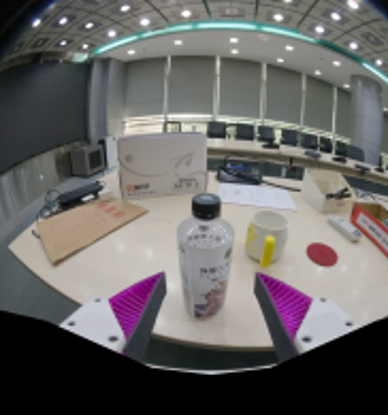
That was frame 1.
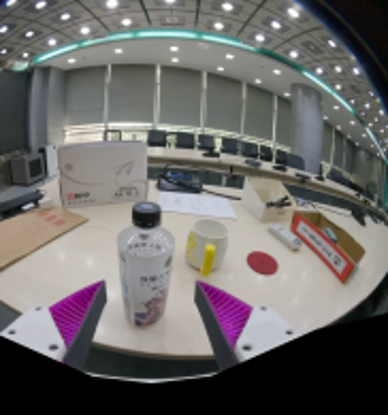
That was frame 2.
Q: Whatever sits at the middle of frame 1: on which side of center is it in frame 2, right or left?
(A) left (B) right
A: (A)
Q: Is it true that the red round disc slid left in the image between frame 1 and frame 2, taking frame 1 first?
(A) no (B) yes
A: (B)
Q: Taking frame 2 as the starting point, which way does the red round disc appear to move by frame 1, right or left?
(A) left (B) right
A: (B)
